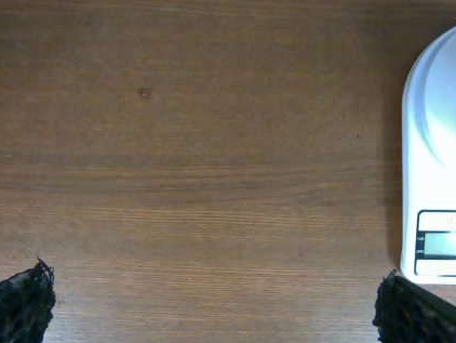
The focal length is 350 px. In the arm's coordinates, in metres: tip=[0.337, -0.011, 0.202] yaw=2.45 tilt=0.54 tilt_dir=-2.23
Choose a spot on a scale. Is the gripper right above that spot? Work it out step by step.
Scale: pixel (437, 135)
Where the gripper would land: (224, 227)
Offset right in the image: about 0.168 m
Offset up in the image: about 0.077 m
Image right, in the arm's axes = (cos(yaw), sin(yaw)) = (cos(2.45), sin(2.45)) = (-0.770, 0.638)
Image up, in the arm's axes = (-sin(yaw), cos(yaw)) = (-0.638, -0.770)
Move = offset right * image right + offset up * image up = 0.168 * (-0.770, 0.638) + 0.077 * (-0.638, -0.770) = (-0.178, 0.048) m
Target = tip + move = (0.337, -0.011) + (-0.178, 0.048) = (0.159, 0.037) m
Length of the move = sqrt((-0.178)^2 + 0.048^2) = 0.184 m
Lined up (within 0.02 m)? 0.184 >= 0.02, so no
